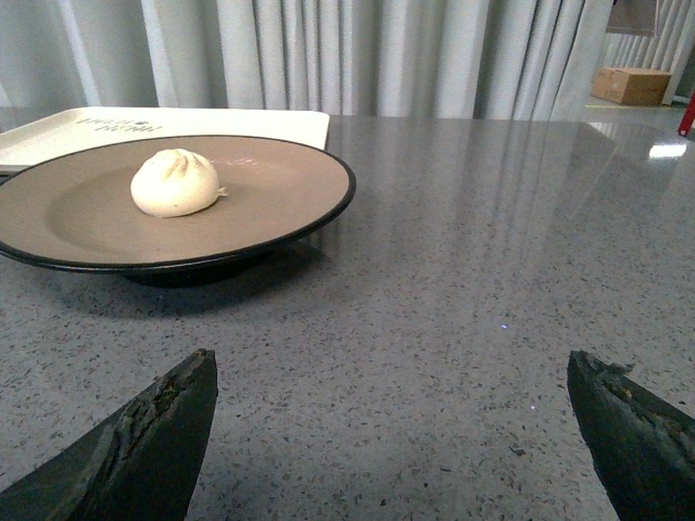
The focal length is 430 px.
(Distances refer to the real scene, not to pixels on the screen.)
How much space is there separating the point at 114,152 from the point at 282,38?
0.399 metres

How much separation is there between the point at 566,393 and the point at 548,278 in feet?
0.334

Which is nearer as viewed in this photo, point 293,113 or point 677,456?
point 677,456

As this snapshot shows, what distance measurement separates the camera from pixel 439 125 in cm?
64.1

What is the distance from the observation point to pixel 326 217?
0.233m

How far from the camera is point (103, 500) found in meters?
0.061

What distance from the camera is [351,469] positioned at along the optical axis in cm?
15.8

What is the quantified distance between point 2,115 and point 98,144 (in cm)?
26.8

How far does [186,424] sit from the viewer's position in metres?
0.084

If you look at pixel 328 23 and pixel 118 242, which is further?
pixel 328 23

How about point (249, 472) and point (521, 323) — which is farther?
point (521, 323)

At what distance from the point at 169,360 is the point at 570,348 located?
0.198 m

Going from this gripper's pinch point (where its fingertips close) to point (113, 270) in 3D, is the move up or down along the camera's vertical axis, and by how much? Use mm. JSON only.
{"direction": "up", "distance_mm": 20}

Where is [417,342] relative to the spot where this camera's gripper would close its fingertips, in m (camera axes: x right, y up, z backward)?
(0.027, -0.016, -0.119)

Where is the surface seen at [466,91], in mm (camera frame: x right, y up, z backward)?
(186, 274, -675)

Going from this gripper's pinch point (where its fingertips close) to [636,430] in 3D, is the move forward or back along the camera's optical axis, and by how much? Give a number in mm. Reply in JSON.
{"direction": "back", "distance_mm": 22}

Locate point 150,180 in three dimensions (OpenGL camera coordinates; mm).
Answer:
(-126, 55, -275)

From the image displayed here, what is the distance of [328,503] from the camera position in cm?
14.8

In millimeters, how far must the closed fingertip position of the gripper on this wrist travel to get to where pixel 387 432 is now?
85

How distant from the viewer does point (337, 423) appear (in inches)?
6.90

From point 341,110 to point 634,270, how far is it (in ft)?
1.703

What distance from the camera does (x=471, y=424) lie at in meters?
0.176

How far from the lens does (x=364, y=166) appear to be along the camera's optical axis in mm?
472

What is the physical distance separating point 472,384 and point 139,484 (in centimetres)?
15.5

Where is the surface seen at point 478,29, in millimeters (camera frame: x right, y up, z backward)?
(190, 345, -626)

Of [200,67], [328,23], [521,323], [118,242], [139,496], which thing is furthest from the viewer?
[200,67]

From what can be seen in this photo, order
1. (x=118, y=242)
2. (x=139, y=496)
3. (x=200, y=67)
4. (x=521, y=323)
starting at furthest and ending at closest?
(x=200, y=67)
(x=118, y=242)
(x=521, y=323)
(x=139, y=496)
